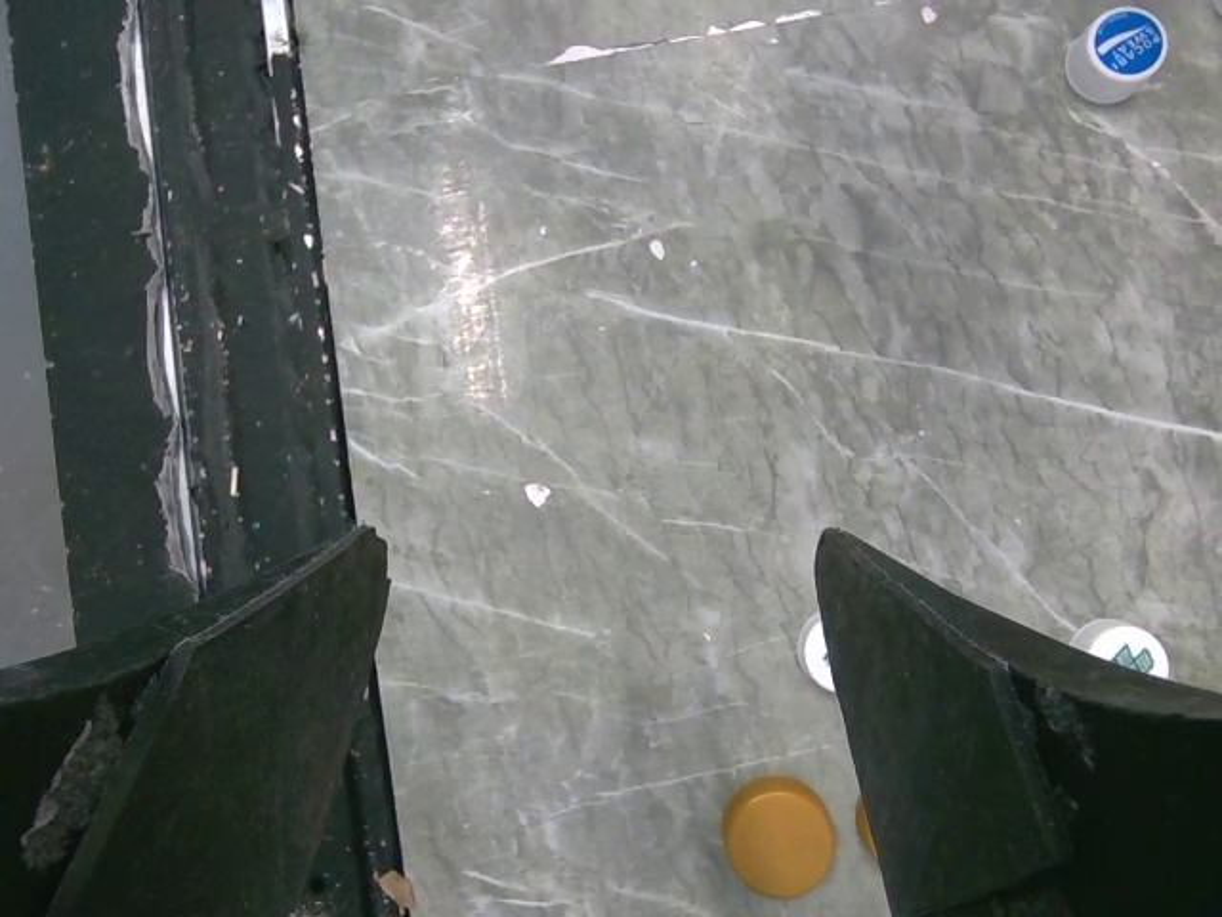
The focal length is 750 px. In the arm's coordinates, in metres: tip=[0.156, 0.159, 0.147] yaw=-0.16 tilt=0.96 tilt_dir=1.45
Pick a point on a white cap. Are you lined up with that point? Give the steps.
White cap: pixel (1117, 52)
Spot straight below the gripper: (634, 533)
Gap right in the image: about 0.180 m
Gap up in the image: about 0.178 m
Image right, in the arm's axes = (cos(yaw), sin(yaw)) = (cos(-0.16), sin(-0.16)) = (0.987, -0.159)
Image up, in the arm's axes = (-sin(yaw), cos(yaw)) = (0.159, 0.987)
Move = gap right * image right + gap up * image up = 0.180 * (0.987, -0.159) + 0.178 * (0.159, 0.987) = (0.206, 0.147) m
New position = tip + move = (0.156, 0.159) + (0.206, 0.147) = (0.362, 0.306) m
Length of the move = sqrt(0.206^2 + 0.147^2) = 0.253 m
Lined up (within 0.02 m)? 0.253 >= 0.02, so no
